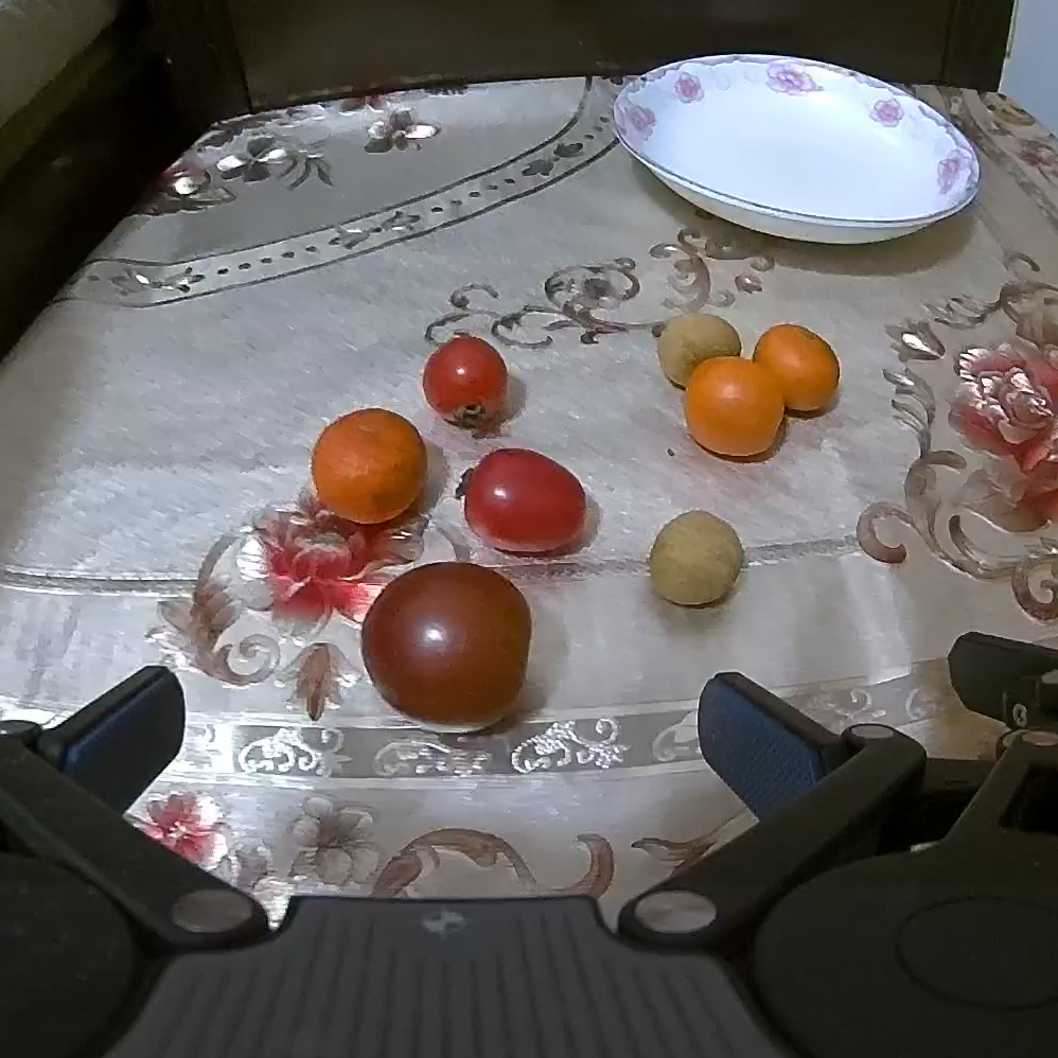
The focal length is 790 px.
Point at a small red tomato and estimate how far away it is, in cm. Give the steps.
Pixel: (526, 500)
Opposite edges: (464, 500), (585, 500)
Span in pixels = 585 - 464 = 121 px
Actual span ~ 3.4 cm
Depth = focal length * actual span / span in pixels = 790 * 3.4 / 121 = 22.2 cm
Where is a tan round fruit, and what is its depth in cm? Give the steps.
Pixel: (697, 553)
Opposite edges: (674, 602), (717, 518)
Span in pixels = sqrt((717 - 674)**2 + (602 - 518)**2) = 94 px
Actual span ~ 2.5 cm
Depth = focal length * actual span / span in pixels = 790 * 2.5 / 94 = 21.0 cm
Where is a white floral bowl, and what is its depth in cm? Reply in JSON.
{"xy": [785, 146], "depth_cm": 34.7}
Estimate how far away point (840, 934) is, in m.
0.053
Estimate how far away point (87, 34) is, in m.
0.366
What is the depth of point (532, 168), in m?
0.367
